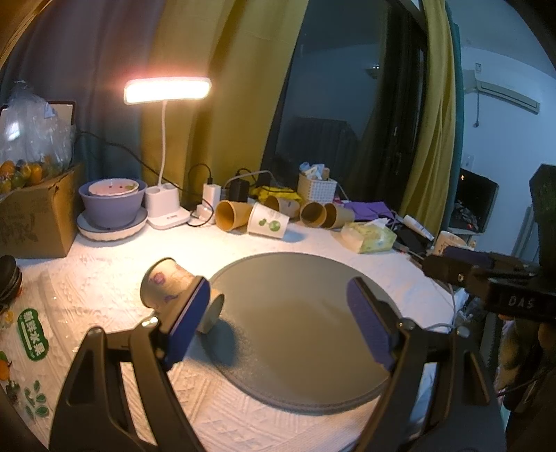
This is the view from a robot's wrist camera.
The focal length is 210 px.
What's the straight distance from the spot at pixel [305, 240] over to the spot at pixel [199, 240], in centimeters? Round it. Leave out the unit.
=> 24
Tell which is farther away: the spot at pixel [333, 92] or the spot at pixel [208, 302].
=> spot at pixel [333, 92]
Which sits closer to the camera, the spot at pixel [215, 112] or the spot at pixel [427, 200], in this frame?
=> spot at pixel [215, 112]
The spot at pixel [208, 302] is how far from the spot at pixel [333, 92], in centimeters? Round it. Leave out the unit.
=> 94
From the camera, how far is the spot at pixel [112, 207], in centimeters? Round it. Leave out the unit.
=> 31
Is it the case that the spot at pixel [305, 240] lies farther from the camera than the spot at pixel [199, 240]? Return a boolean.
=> True
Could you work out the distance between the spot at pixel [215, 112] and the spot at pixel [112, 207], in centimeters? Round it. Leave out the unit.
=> 32
